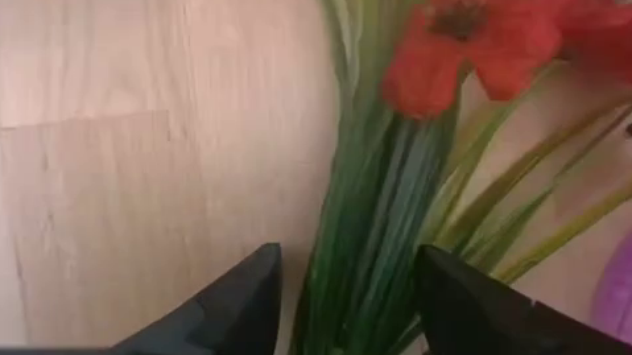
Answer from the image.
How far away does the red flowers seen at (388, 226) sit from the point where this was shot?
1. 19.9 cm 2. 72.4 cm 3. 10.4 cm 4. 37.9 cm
3.
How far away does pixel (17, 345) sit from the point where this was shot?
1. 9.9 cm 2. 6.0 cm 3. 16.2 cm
1.
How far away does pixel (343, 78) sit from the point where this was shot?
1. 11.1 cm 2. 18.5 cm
1.
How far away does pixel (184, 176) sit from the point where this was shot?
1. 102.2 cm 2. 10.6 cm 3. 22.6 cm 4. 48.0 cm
2.
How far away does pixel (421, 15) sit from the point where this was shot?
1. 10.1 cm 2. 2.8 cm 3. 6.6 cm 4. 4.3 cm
1.
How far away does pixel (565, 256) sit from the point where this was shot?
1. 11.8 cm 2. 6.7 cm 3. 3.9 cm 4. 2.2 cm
1.
